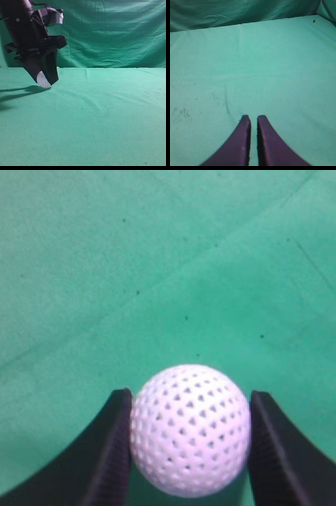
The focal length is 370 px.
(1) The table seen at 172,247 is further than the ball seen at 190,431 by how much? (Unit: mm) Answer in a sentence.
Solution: The depth of the table seen at 172,247 minus the depth of the ball seen at 190,431 comes out to 44 mm.
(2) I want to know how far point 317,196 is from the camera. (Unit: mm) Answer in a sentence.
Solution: The range from the camera to point 317,196 is 144 mm.
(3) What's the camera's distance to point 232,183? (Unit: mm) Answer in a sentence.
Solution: The depth of point 232,183 is 143 mm.
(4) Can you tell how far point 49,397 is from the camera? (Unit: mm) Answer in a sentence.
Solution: Point 49,397 appears at a camera distance of 140 mm.
